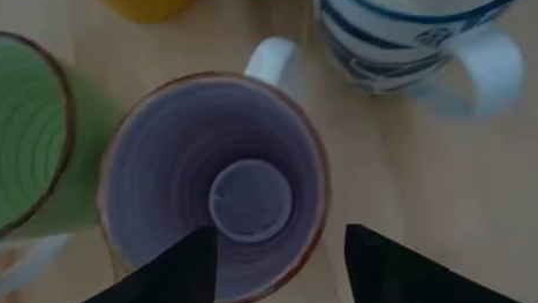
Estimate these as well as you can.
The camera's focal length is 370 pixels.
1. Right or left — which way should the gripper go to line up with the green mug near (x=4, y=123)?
left
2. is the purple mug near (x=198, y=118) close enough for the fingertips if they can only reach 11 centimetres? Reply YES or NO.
YES.
